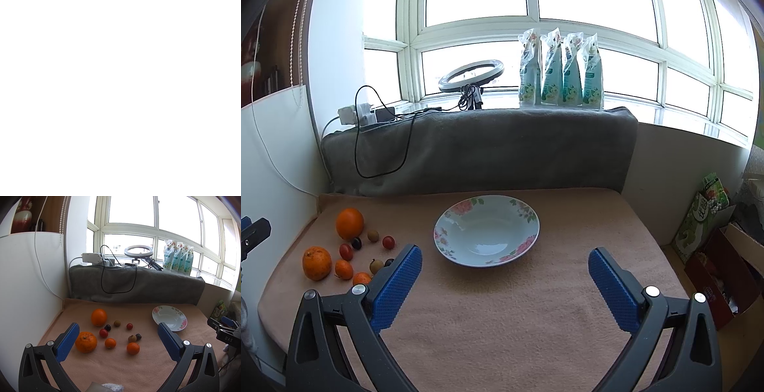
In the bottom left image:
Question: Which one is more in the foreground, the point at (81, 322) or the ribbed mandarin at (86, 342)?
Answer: The ribbed mandarin at (86, 342).

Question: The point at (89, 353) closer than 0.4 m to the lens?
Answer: Yep.

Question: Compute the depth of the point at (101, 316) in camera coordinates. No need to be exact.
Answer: 0.35 m.

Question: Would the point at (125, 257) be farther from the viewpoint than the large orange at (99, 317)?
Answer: Yep.

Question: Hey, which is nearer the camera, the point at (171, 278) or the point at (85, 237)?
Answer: The point at (171, 278).

